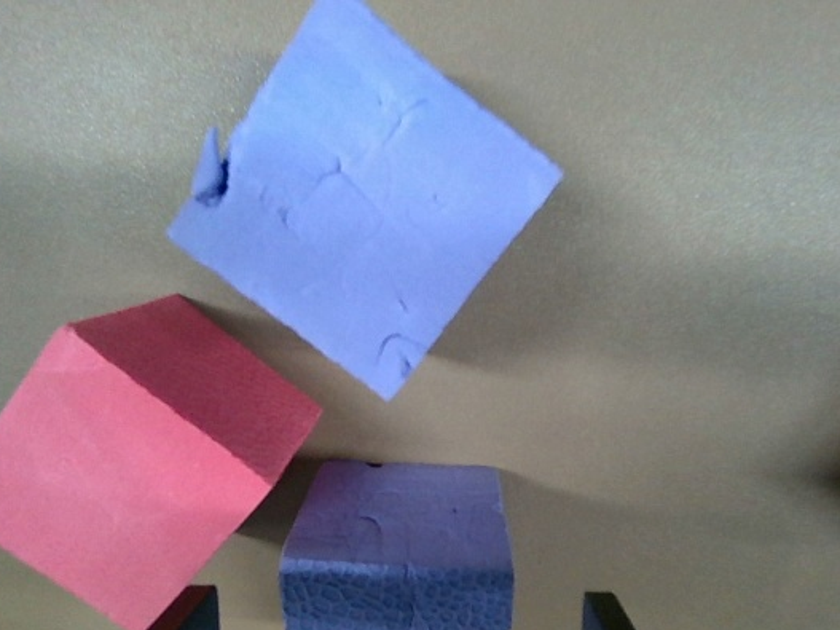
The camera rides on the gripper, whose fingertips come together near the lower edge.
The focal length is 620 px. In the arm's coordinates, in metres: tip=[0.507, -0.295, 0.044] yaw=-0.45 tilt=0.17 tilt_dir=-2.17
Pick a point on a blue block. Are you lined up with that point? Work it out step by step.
Blue block: at (365, 195)
Where the gripper would land: (401, 623)
Offset right in the picture ~ -0.002 m
Offset up in the picture ~ 0.108 m
Picture right, in the arm's axes = (cos(yaw), sin(yaw)) = (cos(-0.45), sin(-0.45)) = (0.900, -0.435)
Picture up, in the arm's axes = (-sin(yaw), cos(yaw)) = (0.435, 0.900)
Move = offset right * picture right + offset up * picture up = -0.002 * (0.900, -0.435) + 0.108 * (0.435, 0.900) = (0.045, 0.098) m
Target = tip + move = (0.507, -0.295) + (0.045, 0.098) = (0.552, -0.197) m
Distance to move = sqrt(0.045**2 + 0.098**2) = 0.108 m
Lined up (within 0.02 m)? 0.108 >= 0.02, so no
